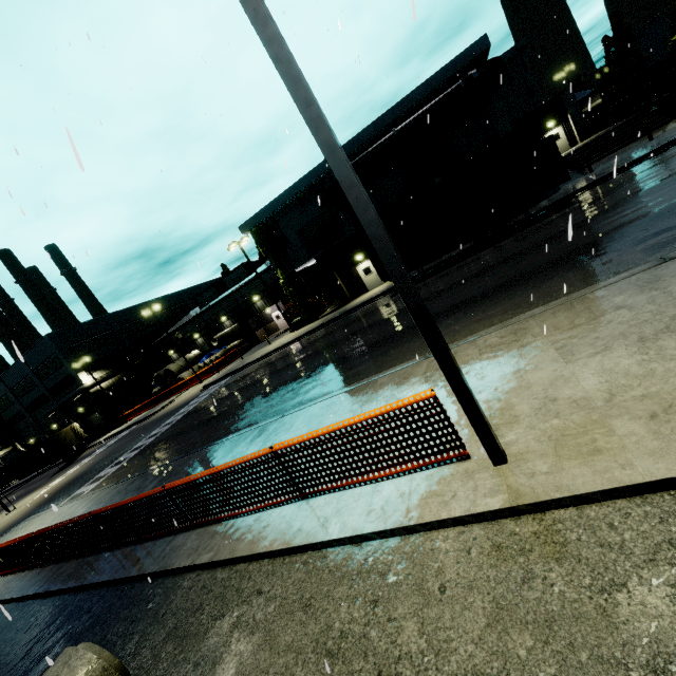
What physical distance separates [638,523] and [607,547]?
359 millimetres

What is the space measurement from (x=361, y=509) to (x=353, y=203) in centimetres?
410

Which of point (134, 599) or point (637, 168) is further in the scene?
point (637, 168)

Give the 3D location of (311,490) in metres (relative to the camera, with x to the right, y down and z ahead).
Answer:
(-0.48, 2.72, 6.02)

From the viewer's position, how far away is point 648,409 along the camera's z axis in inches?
149

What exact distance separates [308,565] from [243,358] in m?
33.0

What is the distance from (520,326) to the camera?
24.3ft

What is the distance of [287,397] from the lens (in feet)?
44.5

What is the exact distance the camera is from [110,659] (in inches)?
163

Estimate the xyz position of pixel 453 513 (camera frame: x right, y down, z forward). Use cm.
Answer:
(135, 205, 394)

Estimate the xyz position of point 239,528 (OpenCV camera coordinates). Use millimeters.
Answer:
(-1801, 3477, 6164)

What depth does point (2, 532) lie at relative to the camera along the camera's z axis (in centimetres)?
2119

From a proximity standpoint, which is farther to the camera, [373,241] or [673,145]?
[673,145]

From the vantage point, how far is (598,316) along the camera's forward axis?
608 cm

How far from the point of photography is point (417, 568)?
12.2 ft

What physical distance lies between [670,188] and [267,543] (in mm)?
15890

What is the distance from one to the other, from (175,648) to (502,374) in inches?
253

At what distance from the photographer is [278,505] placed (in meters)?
6.07

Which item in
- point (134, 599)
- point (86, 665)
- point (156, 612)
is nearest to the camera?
point (86, 665)

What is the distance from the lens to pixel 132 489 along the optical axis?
41.5 ft

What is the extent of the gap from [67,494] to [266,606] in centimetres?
2384

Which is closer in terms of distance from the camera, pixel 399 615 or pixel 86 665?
pixel 399 615

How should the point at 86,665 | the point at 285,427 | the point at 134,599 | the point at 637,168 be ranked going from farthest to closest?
the point at 637,168, the point at 285,427, the point at 134,599, the point at 86,665
